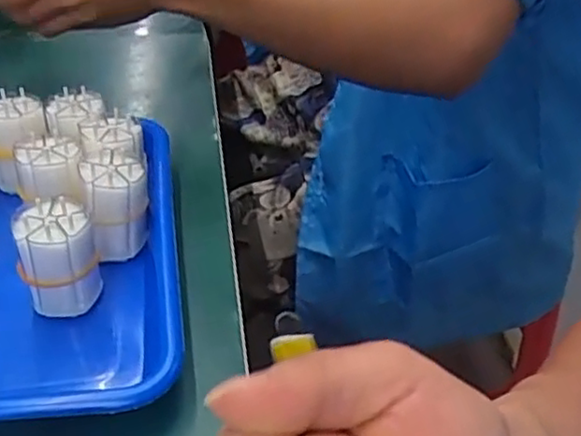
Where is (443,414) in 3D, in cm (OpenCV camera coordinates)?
(4.8, 6.1, 21.5)

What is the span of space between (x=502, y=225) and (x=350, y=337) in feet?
0.729

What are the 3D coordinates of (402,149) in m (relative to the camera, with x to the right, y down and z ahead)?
(0.118, -0.073, 0.725)

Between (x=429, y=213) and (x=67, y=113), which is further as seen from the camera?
(x=429, y=213)

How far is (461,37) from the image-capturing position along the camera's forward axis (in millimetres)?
502

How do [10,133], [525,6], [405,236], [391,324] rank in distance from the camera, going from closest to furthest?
[10,133] < [525,6] < [405,236] < [391,324]

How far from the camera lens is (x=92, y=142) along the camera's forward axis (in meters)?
0.398

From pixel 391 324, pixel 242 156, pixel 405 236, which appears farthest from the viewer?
pixel 242 156

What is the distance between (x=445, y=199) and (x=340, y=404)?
1.709 ft

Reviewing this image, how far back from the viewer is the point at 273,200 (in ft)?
2.556

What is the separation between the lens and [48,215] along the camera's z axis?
34.3 cm

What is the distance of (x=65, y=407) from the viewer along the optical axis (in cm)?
30.1

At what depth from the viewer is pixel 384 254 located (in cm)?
78.5

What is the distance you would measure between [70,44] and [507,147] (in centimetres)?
45.5

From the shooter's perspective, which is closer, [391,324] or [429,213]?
[429,213]

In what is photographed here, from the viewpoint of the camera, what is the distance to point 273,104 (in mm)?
930

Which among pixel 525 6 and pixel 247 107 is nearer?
pixel 525 6

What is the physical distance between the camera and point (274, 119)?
36.35 inches

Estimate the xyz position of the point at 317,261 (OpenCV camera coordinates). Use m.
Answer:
(0.031, 0.049, 0.774)

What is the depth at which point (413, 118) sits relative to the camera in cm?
70.4

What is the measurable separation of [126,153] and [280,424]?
234 mm

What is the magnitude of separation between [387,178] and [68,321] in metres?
0.452

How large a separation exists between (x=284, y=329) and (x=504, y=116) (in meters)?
0.517
